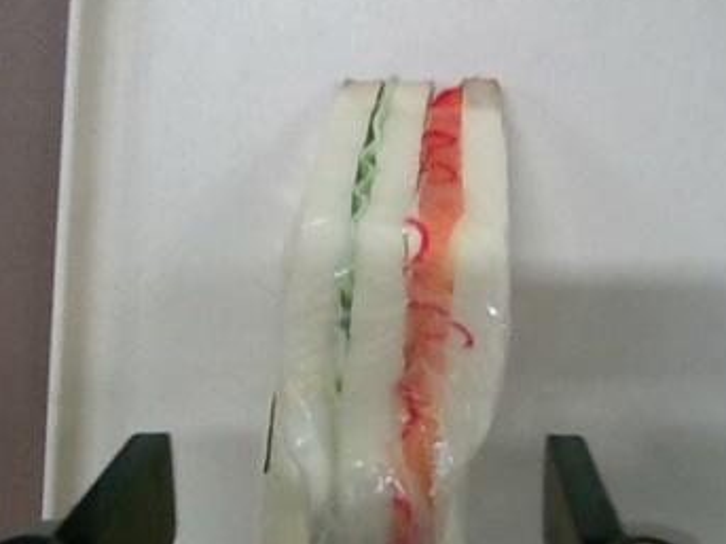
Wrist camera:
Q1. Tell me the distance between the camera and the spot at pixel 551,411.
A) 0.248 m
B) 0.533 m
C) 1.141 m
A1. A) 0.248 m

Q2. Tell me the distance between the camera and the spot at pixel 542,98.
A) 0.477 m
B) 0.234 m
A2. B) 0.234 m

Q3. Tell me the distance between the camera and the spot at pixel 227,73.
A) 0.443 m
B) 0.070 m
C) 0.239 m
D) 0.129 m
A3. C) 0.239 m

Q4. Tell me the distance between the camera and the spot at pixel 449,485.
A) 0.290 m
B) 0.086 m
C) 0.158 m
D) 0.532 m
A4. C) 0.158 m

